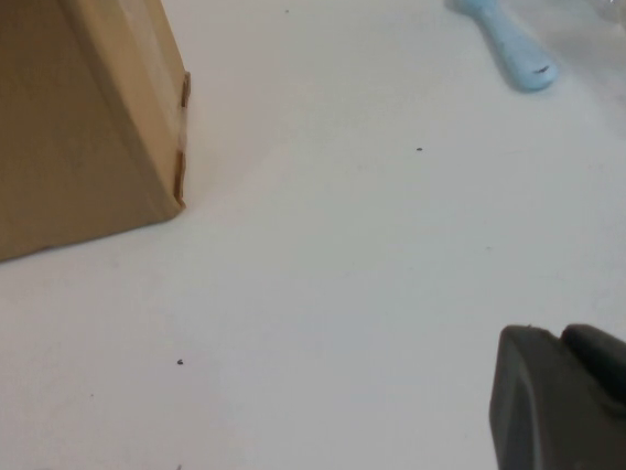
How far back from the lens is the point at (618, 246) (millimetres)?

306

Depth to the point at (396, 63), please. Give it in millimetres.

455

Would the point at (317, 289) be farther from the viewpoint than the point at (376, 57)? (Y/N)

N

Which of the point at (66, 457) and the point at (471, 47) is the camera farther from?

point at (471, 47)

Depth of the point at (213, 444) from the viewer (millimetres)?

278

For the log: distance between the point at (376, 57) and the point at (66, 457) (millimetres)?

317

